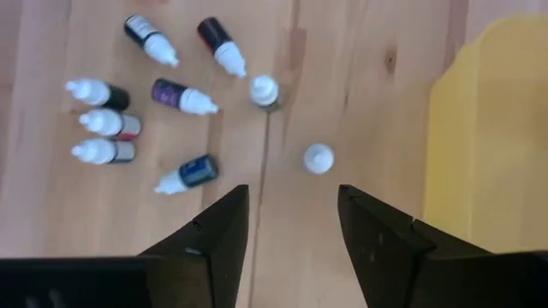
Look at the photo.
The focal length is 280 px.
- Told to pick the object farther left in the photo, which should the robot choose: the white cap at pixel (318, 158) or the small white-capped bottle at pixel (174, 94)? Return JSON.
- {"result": "the small white-capped bottle"}
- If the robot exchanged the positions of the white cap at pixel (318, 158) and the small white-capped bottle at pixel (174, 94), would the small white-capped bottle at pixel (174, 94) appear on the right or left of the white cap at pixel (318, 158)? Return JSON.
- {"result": "right"}
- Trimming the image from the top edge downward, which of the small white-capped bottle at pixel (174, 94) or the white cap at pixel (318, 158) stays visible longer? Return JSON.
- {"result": "the white cap"}
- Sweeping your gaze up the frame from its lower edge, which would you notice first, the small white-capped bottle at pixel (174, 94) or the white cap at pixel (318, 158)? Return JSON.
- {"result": "the white cap"}
